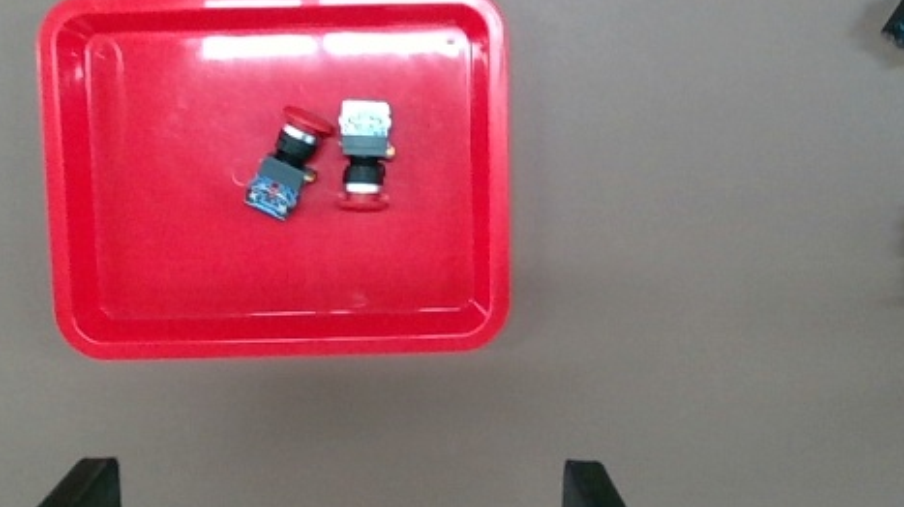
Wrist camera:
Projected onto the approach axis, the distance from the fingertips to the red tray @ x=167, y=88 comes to 40.1 cm.
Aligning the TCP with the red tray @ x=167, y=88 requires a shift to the left.
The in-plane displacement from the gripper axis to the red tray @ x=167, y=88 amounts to 15.6 cm left and 10.6 cm up.
